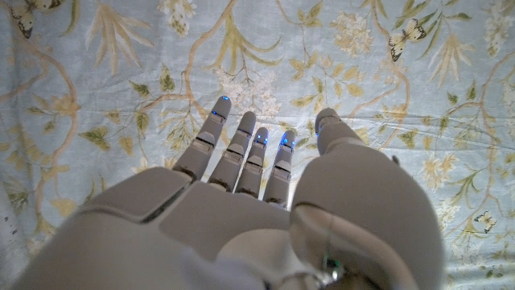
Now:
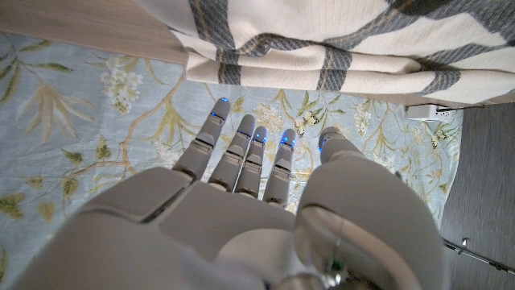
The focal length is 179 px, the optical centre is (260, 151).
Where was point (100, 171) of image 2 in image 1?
[167, 105]
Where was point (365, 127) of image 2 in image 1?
[501, 41]
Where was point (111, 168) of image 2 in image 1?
[176, 102]
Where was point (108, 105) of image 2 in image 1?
[165, 25]
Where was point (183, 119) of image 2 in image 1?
[245, 40]
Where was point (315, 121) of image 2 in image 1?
[421, 34]
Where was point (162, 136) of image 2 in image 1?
[223, 63]
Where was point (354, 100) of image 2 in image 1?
out of view
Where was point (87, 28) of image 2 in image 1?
out of view
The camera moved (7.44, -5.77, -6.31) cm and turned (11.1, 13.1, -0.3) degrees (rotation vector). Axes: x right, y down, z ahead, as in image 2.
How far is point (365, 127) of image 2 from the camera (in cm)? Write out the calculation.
Same point in image 1: (501, 41)
Lens distortion: small, but non-square pixels can throw off triangulation
Depth ≈ 61.9 cm
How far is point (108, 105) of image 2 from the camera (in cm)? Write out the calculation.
Same point in image 1: (165, 25)
Lens distortion: small, but non-square pixels can throw off triangulation
Depth ≈ 36.5 cm
